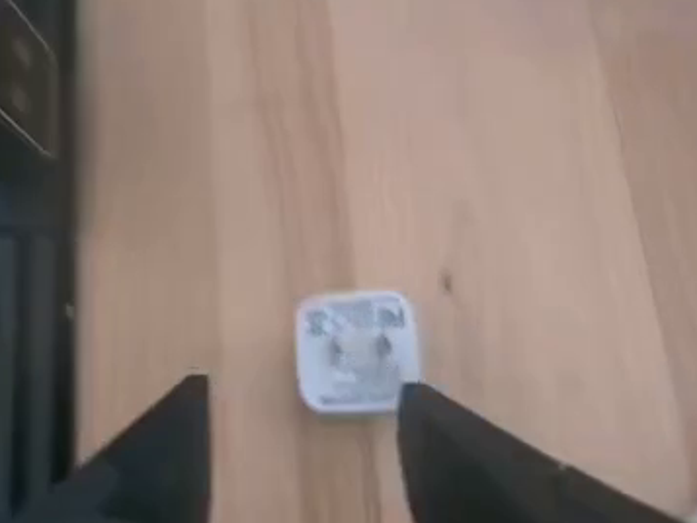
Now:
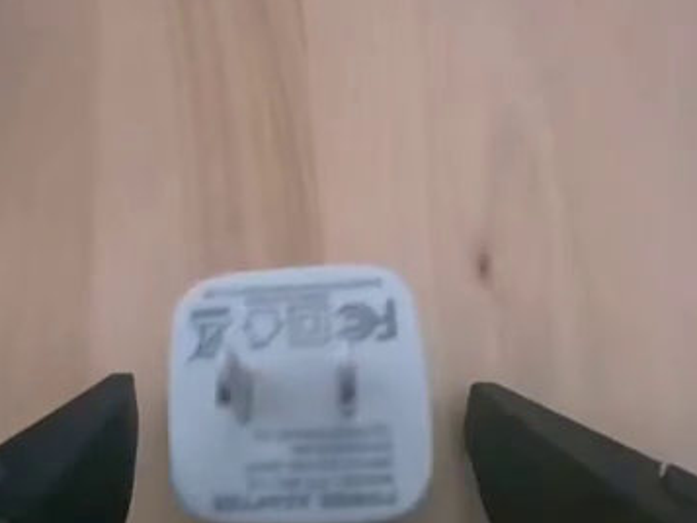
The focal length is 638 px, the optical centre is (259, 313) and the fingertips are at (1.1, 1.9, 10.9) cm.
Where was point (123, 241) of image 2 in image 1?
[236, 268]
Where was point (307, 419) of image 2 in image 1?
[363, 362]
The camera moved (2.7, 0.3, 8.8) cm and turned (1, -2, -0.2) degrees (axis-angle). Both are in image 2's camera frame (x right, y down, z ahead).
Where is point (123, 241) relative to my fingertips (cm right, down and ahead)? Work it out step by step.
Match in image 1: (236, 268)
Lens distortion: small
Corrected for the turn = (236, 268) rotated by (-1, 2, 0.2) degrees = (258, 279)
Shift in x = 258 - 123 = 135 px
Pixels from centre = 258 - 259 = -1 px
Depth = (focal length * move right - pixels from centre * move ahead) / shift = (638 * 2.7 - (-1) * 8.8) / 135 = (1722.6 - (-8.8)) / 135 = 1731.4 / 135 = 12.8 cm
Right of the camera = (x - centre x) * depth / focal length = (123 - 259) * 12.8 / 638 = -2.7 cm
Down from the camera = (y - centre y) * depth / focal length = (241 - 313) * 12.8 / 638 = -1.4 cm
Offset = (right, down, depth) - fingertips = (-2.7, -1.4, 12.8) - (1.1, 1.9, 10.9) = (-3.8, -3.3, 1.9) cm
Would closing now pinch that exact spot? no
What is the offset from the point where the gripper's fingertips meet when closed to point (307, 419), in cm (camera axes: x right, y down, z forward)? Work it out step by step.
Match in image 1: (363, 362)
Lens distortion: small
Corrected for the turn = (363, 362) rotated by (-1, 2, 0.2) degrees = (386, 374)
Shift in x = 386 - 307 = 79 px
Pixels from centre = 386 - 259 = 127 px
Depth = (focal length * move right - pixels from centre * move ahead) / shift = (638 * 2.7 - 127 * 8.8) / 79 = (1722.6 - 1117.6) / 79 = 605 / 79 = 7.7 cm
Right of the camera = (x - centre x) * depth / focal length = (307 - 259) * 7.7 / 638 = 0.6 cm
Down from the camera = (y - centre y) * depth / focal length = (419 - 313) * 7.7 / 638 = 1.3 cm
Offset = (right, down, depth) - fingertips = (0.6, 1.3, 7.7) - (1.1, 1.9, 10.9) = (-0.5, -0.6, -3.2) cm
Would closing now pinch that exact spot? maybe
